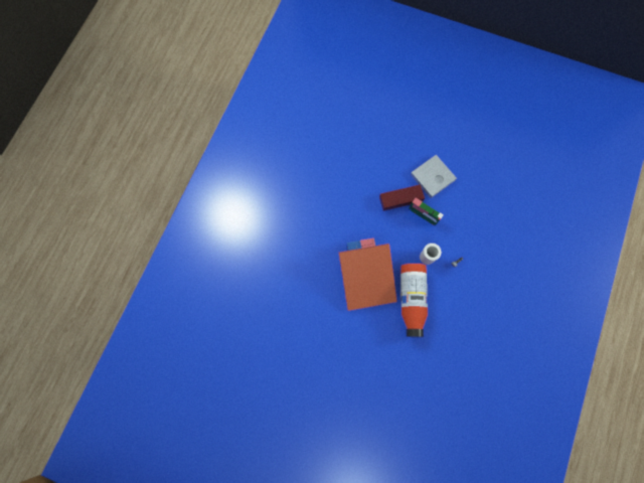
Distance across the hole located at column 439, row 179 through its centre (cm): 2
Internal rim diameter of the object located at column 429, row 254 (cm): 2
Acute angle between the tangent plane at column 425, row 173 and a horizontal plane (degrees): 0
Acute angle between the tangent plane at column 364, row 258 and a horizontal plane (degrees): 28
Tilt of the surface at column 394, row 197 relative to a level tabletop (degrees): 0
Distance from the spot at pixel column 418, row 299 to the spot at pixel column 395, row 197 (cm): 20
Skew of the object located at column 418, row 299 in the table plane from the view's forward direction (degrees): 3
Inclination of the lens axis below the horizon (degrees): 75
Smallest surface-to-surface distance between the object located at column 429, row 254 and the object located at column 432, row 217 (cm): 5
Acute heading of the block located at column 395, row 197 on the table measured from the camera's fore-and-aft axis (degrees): 78
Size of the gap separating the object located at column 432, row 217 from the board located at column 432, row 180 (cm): 3
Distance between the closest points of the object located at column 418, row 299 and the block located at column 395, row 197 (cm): 11
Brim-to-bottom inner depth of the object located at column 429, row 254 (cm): 4
